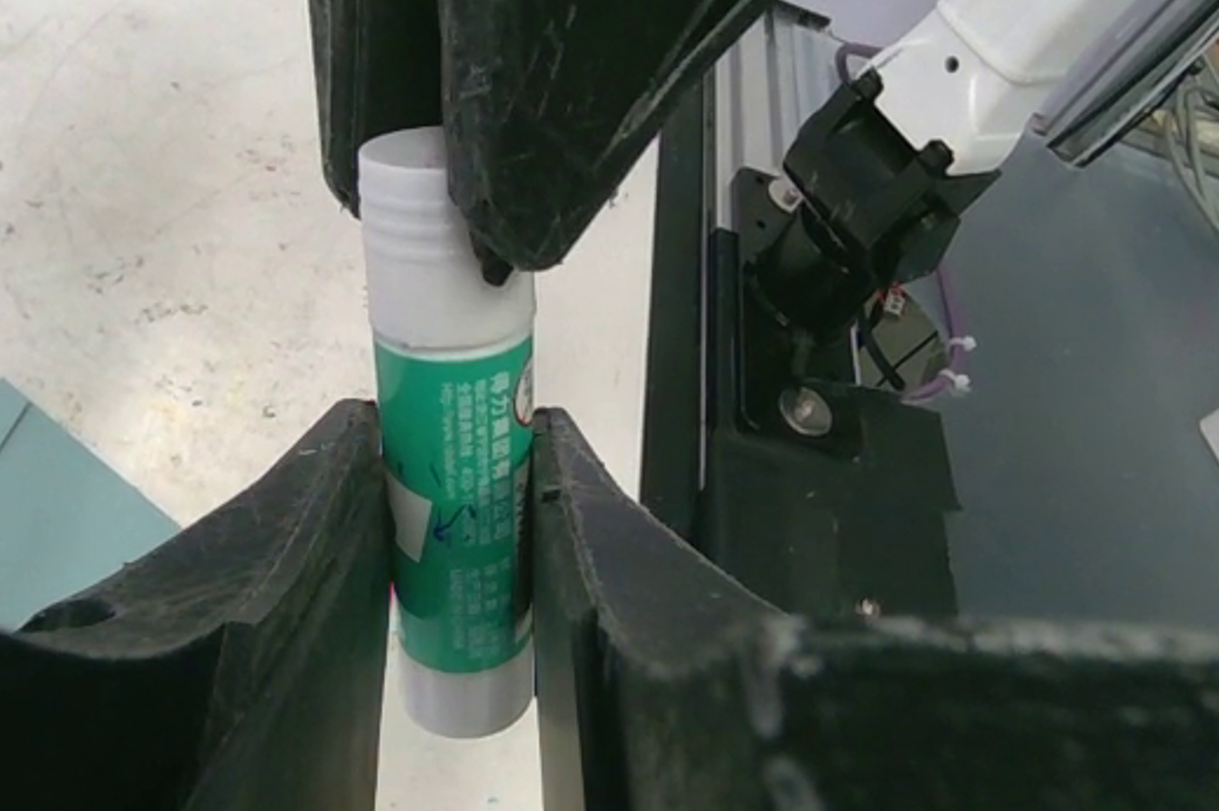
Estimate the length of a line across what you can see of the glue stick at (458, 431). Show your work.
True size: about 1.8 cm
Endpoints: (382, 438), (529, 426)
Size in the image = sqrt((529 - 382)^2 + (438 - 426)^2) = 147 px
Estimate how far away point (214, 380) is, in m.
0.453
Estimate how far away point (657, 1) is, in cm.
10.3
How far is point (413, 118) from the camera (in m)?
0.116
